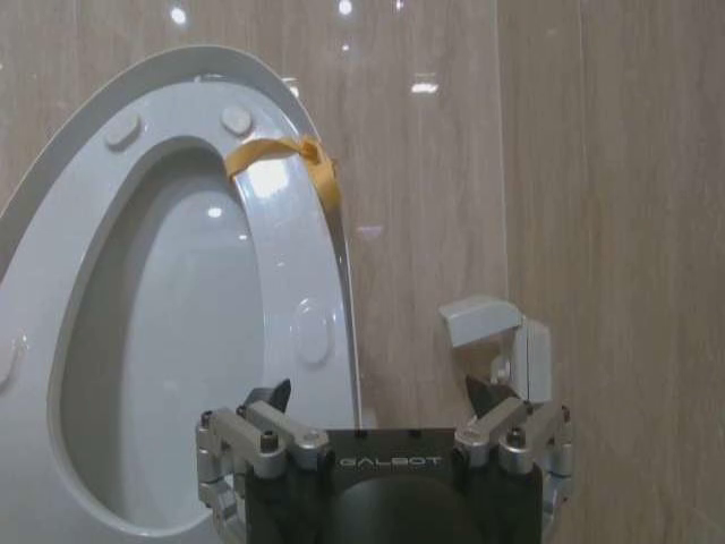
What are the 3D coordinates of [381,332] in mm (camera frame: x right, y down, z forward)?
(25, 68, 645)

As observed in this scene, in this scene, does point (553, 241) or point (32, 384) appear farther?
point (553, 241)

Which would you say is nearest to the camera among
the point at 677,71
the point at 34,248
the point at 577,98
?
the point at 677,71

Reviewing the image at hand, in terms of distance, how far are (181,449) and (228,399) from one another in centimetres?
6.3

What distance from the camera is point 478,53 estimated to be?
666 mm

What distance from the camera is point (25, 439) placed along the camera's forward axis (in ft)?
1.047

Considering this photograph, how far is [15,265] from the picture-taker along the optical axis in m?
0.374

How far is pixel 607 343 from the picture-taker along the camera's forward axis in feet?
1.405

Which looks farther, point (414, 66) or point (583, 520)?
point (414, 66)

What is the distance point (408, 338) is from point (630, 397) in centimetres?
32.7

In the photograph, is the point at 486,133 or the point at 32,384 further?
the point at 486,133

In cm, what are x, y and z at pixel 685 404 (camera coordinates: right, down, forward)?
(28.4, 8.2, 32.7)

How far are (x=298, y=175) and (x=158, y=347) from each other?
215mm

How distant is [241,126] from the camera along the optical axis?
0.398 metres

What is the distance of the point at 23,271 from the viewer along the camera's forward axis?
1.218ft

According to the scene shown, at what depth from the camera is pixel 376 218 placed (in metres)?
0.656

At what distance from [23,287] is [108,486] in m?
0.172

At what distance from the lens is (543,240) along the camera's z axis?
0.569m

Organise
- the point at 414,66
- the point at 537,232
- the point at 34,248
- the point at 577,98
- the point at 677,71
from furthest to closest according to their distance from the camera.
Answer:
the point at 414,66 > the point at 537,232 > the point at 577,98 > the point at 34,248 > the point at 677,71

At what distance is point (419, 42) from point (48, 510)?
0.700 m

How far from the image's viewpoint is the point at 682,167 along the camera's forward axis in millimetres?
324

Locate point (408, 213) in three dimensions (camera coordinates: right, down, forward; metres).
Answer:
(0.073, -0.089, 0.654)

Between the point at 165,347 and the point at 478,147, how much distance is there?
54.2cm
